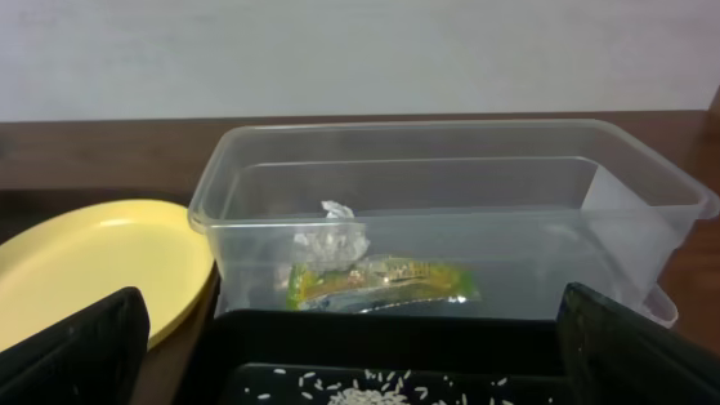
Compute the depth of the yellow plate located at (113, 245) in camera coordinates.
0.367 m.
Should you shift left or right to be lined up with the yellow plate?
Left.
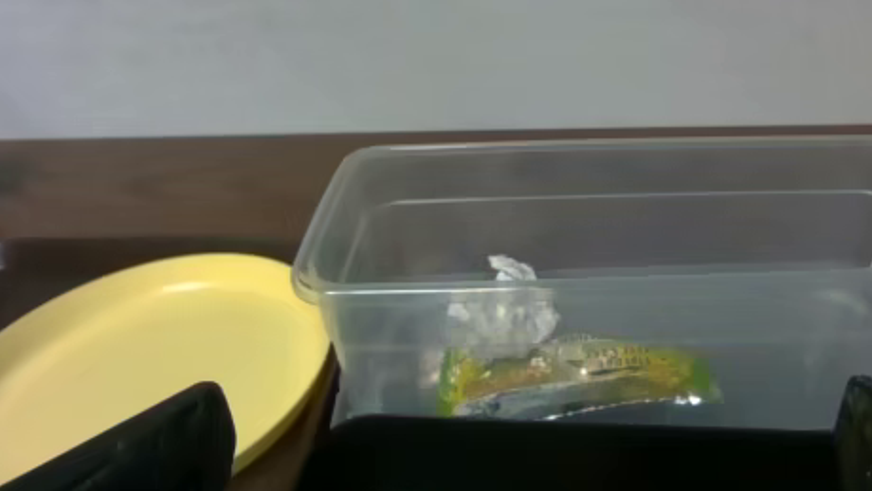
Compute the depth of the yellow plate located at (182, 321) in camera coordinates.
0.367 m.
Should you shift left or right to be lined up with the yellow plate?
Left.
